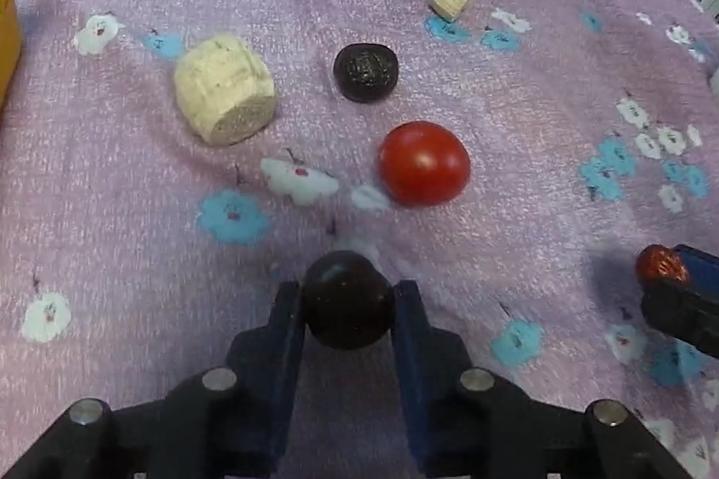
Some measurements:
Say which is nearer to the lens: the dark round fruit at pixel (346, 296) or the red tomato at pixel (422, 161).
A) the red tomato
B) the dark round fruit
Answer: B
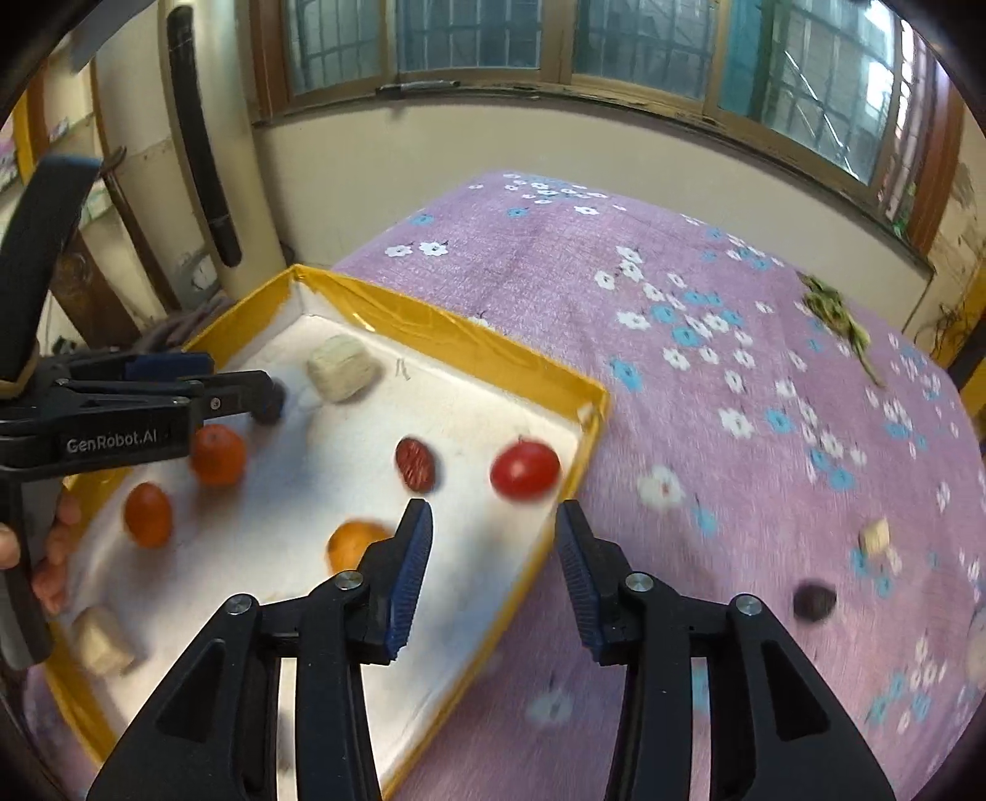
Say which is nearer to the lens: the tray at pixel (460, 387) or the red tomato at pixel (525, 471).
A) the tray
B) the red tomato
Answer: B
